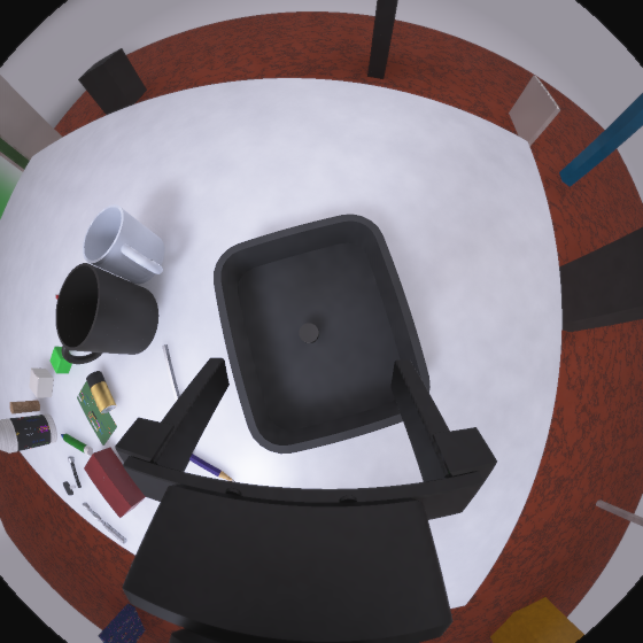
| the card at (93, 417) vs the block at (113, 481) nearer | the block |
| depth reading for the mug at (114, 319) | 0.18 m |
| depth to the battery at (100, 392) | 0.22 m |
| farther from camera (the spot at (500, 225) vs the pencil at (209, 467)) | the spot at (500, 225) |
